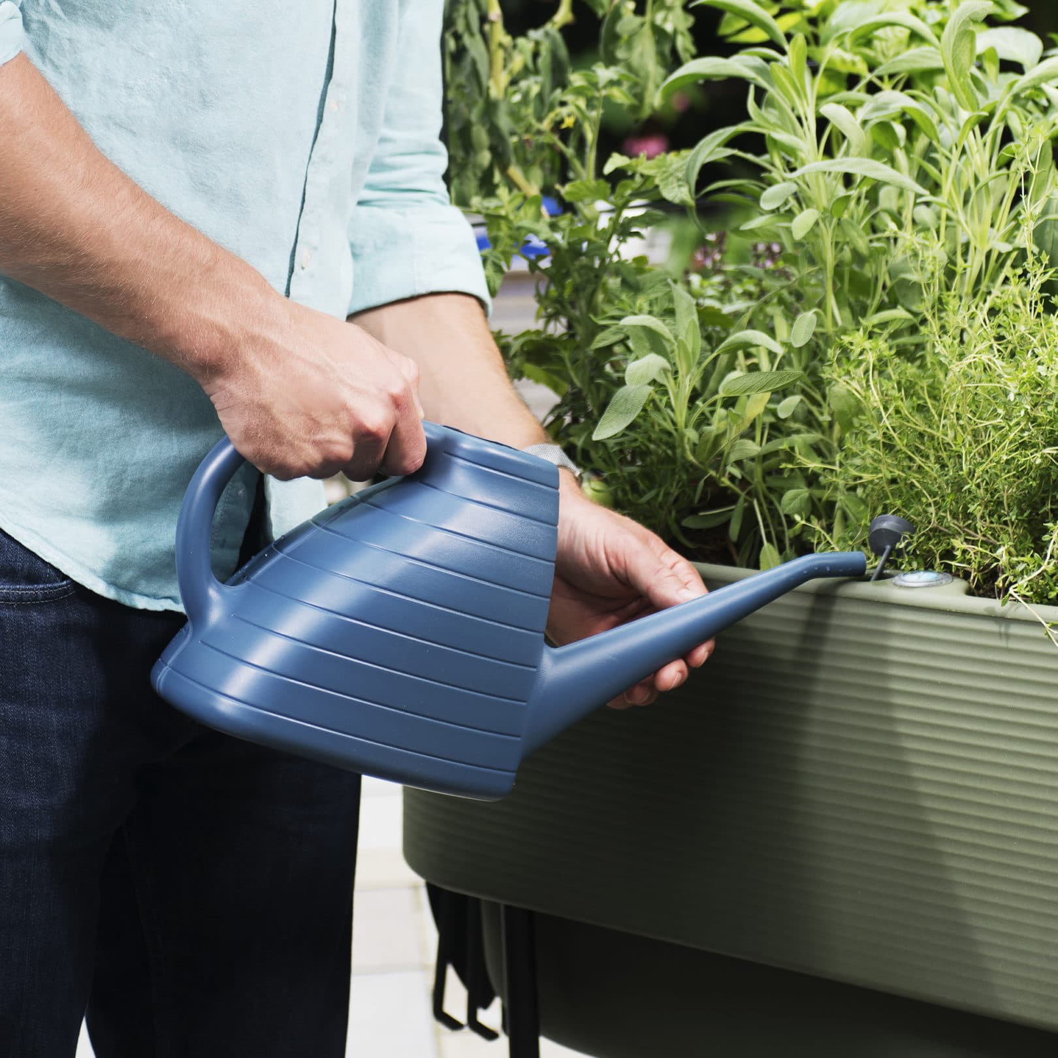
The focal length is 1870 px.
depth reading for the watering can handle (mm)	966
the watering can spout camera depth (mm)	1020
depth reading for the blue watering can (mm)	949
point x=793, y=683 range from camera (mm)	1092
